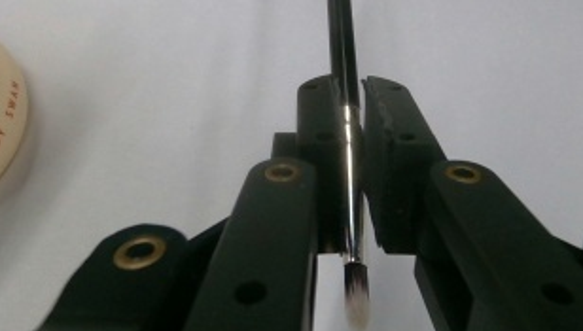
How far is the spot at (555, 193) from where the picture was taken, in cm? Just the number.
17.6
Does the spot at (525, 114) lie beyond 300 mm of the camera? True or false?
false
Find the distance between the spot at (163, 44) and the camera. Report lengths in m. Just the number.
0.211
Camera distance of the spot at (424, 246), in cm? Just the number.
8.4
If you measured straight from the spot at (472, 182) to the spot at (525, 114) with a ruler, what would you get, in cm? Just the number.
14.2
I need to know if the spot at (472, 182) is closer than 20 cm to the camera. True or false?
true
